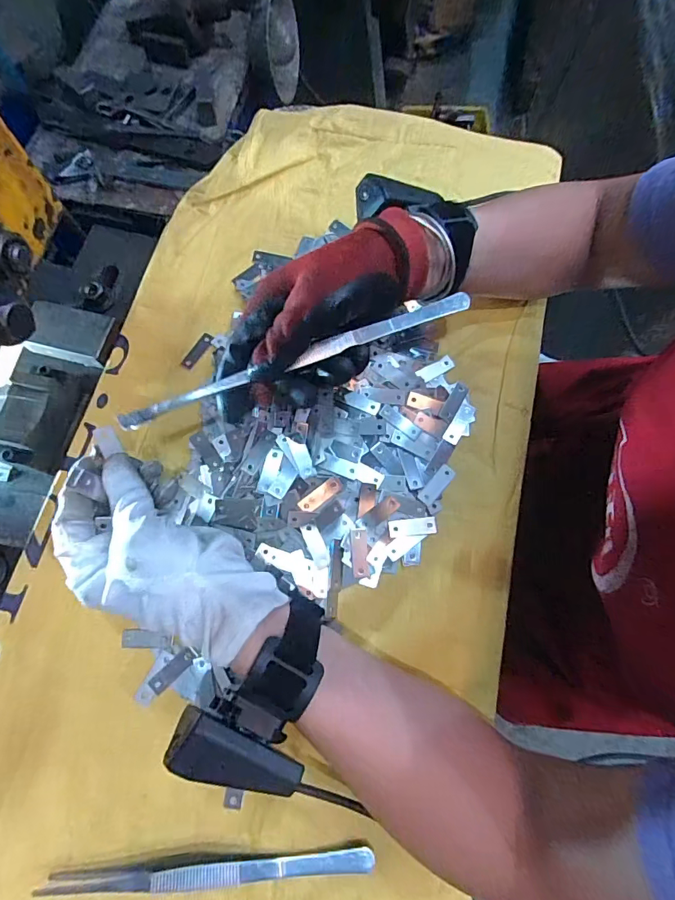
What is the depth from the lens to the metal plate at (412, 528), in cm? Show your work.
Edge pixels: (388, 529), (437, 525)
Real size across the view ≈ 3.6 cm
Size in pixels = √((437 - 388)² + (529 - 525)²) = 49 px
Focal length ≈ 440 px
Distance = focal length · real size / size in pixels = 440 · 3.6 / 49 = 32.3 cm
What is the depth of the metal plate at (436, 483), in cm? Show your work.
Edge pixels: (452, 469), (422, 503)
Real size across the view ≈ 3.4 cm
Size in pixels = √((452 - 422)² + (503 - 469)²) = 45 px
Distance = focal length · real size / size in pixels = 440 · 3.4 / 45 = 33.2 cm
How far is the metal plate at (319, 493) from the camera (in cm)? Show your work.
Edge pixels: (300, 510), (339, 479)
Real size across the view ≈ 3.7 cm
Size in pixels = √((339 - 300)² + (510 - 479)²) = 50 px
Distance = focal length · real size / size in pixels = 440 · 3.7 / 50 = 32.6 cm
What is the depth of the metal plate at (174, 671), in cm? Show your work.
Edge pixels: (152, 689), (191, 651)
Real size across the view ≈ 3.8 cm
Size in pixels = √((191 - 152)² + (689 - 651)²) = 54 px
Distance = focal length · real size / size in pixels = 440 · 3.8 / 54 = 31.0 cm
